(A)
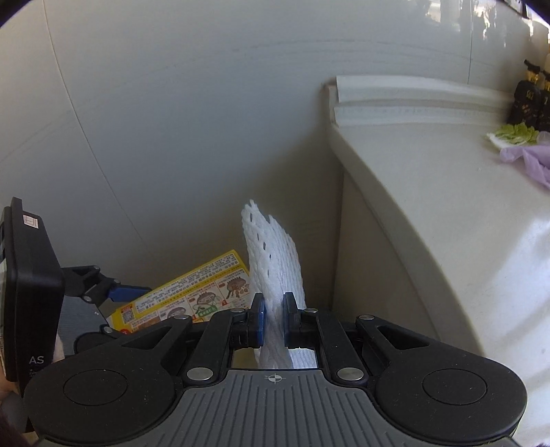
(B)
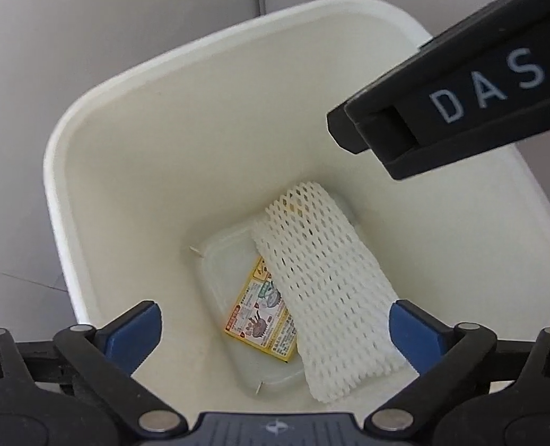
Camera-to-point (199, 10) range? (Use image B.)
Roughly 30.5 cm from the viewpoint.
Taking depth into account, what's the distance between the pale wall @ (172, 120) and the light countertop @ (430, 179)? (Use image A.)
~30.0 cm
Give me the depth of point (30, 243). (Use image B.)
It's about 28.4 cm away.
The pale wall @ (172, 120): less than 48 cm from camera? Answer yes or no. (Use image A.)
Yes
